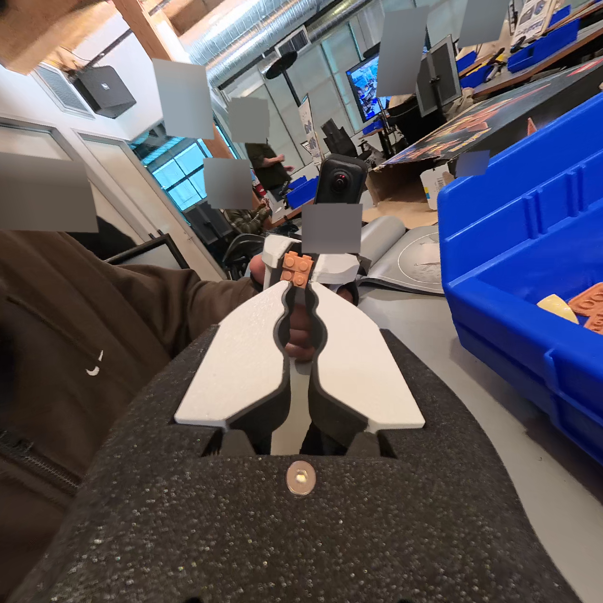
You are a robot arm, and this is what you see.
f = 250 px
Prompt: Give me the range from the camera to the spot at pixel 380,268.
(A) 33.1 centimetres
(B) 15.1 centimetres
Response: (A)

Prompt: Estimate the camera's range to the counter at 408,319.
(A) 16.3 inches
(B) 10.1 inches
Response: (B)

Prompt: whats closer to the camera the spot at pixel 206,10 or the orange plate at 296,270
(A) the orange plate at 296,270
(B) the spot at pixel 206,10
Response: (A)

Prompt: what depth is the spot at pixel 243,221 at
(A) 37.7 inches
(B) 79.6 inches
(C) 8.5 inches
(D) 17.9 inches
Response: (B)

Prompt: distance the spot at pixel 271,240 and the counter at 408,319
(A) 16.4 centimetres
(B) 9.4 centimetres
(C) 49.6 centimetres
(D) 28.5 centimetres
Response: (A)

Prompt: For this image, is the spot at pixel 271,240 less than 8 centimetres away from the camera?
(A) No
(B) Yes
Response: (A)

